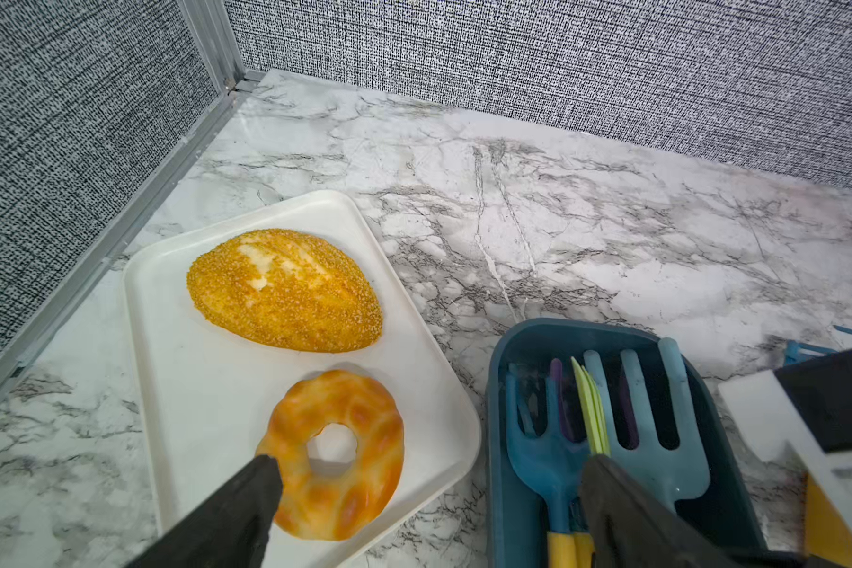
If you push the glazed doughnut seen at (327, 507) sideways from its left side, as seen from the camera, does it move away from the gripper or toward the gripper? Toward the gripper.
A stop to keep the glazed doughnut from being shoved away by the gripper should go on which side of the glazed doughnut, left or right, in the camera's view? Left.
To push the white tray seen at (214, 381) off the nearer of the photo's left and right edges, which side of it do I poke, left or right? Right.
